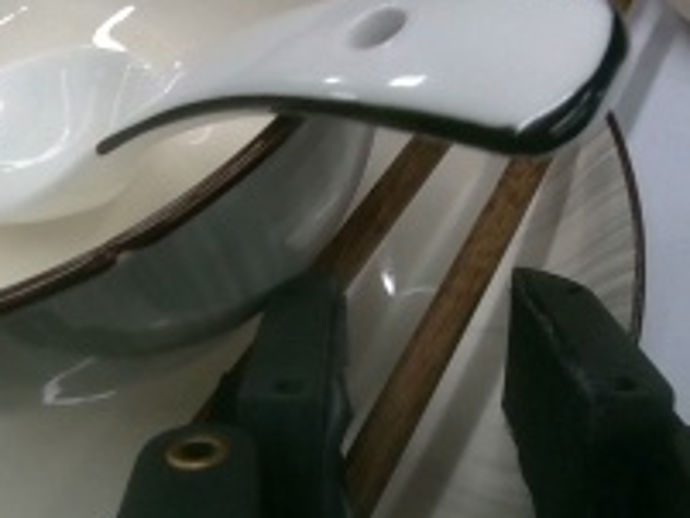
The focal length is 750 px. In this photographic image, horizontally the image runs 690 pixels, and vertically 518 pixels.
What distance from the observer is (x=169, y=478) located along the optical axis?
0.064 metres

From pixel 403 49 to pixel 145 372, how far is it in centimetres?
4.8

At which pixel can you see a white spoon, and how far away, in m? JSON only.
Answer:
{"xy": [314, 63], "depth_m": 0.072}

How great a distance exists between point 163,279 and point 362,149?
1.38 inches

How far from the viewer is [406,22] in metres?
0.068

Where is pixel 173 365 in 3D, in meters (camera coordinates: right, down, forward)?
(-0.020, 0.013, 0.087)

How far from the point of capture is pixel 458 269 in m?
0.127

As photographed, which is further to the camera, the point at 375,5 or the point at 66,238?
the point at 66,238

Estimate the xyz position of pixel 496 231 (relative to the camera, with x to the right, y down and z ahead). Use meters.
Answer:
(0.027, -0.005, 0.131)

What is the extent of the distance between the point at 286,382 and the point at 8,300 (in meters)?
0.027

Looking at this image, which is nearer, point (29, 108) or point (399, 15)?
point (399, 15)

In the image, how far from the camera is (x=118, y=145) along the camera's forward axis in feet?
0.325

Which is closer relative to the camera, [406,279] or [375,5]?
[375,5]

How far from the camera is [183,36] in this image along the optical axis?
142 mm

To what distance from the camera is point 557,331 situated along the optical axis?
0.084 m

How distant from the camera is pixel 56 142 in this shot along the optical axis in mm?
136

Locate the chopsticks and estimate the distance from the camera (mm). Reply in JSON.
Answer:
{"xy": [434, 337], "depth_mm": 116}

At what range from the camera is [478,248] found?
12.9 centimetres
